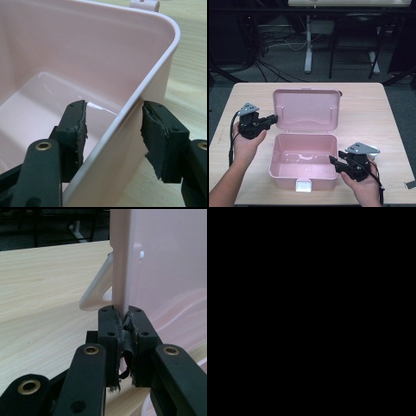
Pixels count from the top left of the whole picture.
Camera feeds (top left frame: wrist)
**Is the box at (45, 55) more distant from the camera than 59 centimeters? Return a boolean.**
False

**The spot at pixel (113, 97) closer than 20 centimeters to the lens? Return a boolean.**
False

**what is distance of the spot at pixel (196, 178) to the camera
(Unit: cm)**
6.5

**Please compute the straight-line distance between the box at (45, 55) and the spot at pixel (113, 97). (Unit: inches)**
4.6

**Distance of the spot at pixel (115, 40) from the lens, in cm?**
18.3

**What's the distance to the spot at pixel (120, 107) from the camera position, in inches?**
9.3

